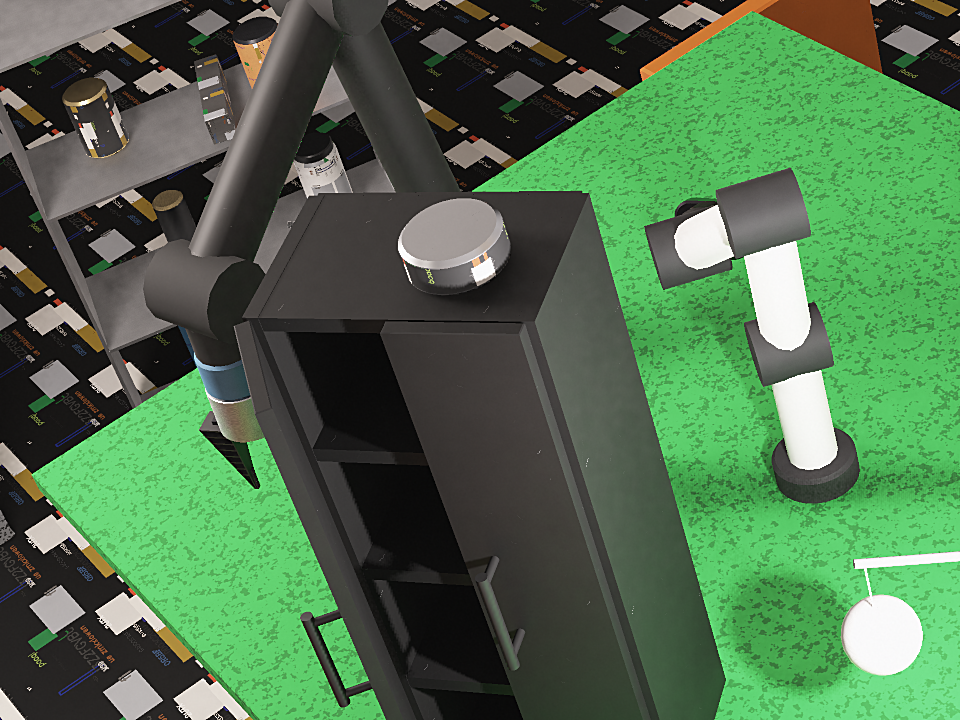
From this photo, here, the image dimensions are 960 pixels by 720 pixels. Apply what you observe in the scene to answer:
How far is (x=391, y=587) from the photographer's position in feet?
6.897

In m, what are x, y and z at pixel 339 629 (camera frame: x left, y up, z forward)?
(0.146, -0.281, 2.433)

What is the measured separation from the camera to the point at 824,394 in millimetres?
2341

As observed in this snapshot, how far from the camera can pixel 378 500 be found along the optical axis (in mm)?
2073

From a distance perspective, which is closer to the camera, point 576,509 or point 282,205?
point 576,509

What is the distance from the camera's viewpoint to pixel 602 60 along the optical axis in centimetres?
456.4

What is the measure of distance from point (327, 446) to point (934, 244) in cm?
97.5

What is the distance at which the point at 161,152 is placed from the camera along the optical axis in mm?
3679

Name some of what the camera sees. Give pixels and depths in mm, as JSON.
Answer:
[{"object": "can", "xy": [454, 246], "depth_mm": 1806}]

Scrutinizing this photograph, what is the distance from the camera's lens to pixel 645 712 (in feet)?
6.734

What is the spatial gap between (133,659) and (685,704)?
1.683 m

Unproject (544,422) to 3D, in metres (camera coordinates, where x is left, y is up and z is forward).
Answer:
(-0.050, -0.049, 1.820)

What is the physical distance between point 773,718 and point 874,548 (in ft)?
0.752

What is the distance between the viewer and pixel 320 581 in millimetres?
2494

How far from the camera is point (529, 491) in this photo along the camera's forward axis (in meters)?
1.882

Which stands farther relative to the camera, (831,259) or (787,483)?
(831,259)

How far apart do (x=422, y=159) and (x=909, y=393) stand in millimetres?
573
